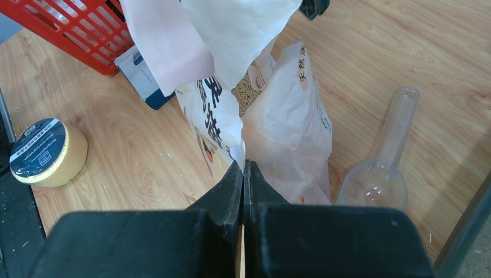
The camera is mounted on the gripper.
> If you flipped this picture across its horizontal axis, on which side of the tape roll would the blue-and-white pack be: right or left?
Right.
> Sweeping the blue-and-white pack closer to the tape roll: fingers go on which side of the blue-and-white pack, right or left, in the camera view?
Right.
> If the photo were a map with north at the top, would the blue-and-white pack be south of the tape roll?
No.
